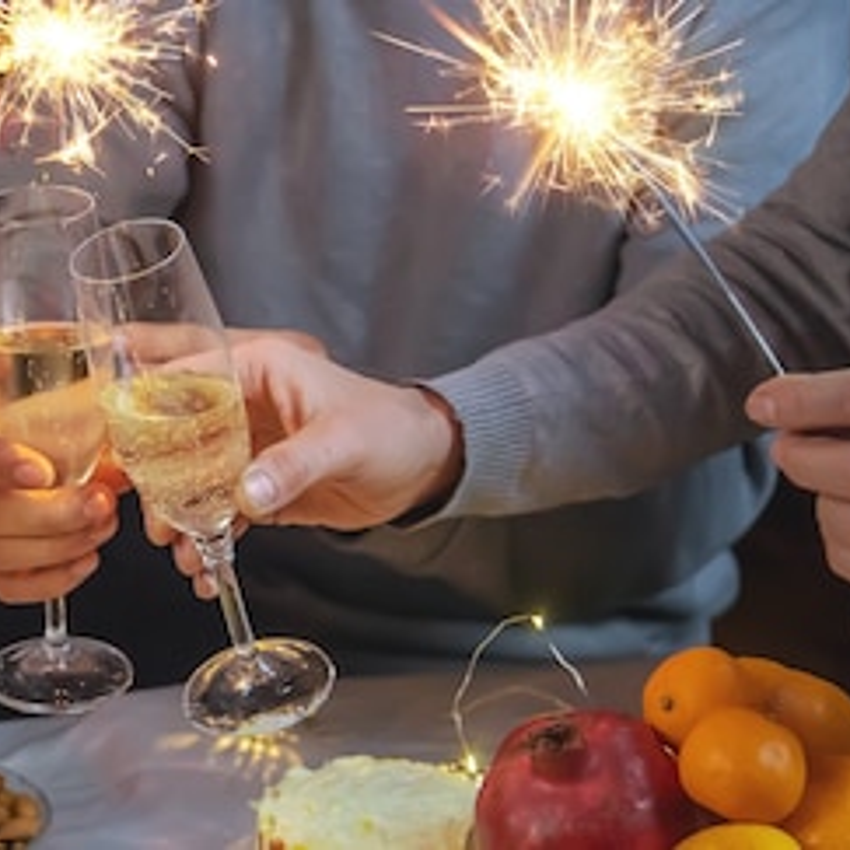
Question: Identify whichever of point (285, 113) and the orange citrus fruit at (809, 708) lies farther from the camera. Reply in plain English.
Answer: I'd go with point (285, 113).

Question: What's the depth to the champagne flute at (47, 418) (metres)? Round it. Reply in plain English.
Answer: I'd estimate 1.3 m.

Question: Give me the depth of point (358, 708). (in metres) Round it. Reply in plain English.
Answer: Estimated at 1.4 m.

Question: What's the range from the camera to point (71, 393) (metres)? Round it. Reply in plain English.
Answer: I'd say 1.3 m.

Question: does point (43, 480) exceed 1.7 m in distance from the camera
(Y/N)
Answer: N.

